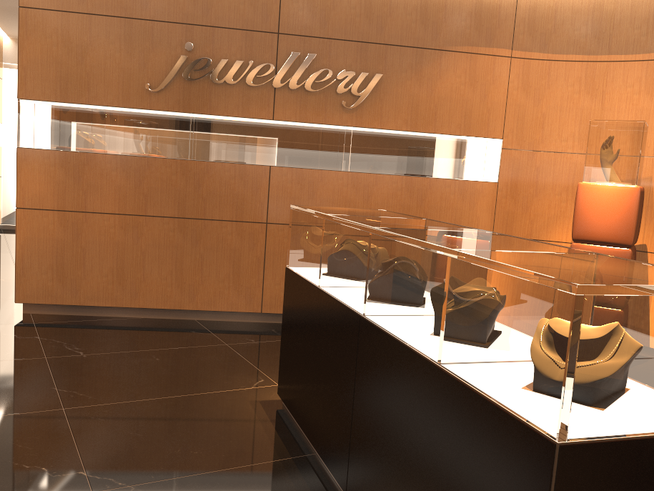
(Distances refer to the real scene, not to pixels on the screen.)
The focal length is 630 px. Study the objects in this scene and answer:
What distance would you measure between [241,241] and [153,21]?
6.62 feet

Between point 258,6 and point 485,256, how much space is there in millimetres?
4332

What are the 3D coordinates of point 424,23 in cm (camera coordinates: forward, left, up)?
(570, -87, 199)

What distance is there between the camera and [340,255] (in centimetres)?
292

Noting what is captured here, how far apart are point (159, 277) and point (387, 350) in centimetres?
372

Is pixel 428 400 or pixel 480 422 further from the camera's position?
pixel 428 400

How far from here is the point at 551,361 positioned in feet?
4.92

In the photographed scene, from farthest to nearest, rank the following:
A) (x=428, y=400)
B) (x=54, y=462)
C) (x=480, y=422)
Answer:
(x=54, y=462) → (x=428, y=400) → (x=480, y=422)

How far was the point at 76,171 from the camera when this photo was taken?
5460 mm

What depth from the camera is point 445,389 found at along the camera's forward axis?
76.9 inches

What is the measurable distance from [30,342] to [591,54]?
5.34 metres

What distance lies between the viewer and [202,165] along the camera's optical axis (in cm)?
559

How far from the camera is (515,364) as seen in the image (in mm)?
1632

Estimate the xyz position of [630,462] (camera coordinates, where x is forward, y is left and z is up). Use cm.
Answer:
(154, -74, -53)

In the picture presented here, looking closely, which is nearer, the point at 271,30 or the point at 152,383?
the point at 152,383

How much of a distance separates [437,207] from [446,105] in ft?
3.08

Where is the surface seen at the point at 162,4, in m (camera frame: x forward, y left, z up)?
(5.39, 1.39, 2.04)

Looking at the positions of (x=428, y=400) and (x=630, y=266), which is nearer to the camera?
(x=630, y=266)

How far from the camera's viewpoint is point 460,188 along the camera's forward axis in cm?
593

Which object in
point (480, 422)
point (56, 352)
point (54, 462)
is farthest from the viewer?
point (56, 352)

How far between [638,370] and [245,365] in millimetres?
3399

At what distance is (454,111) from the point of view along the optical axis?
5831 millimetres

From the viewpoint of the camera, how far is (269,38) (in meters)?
5.53
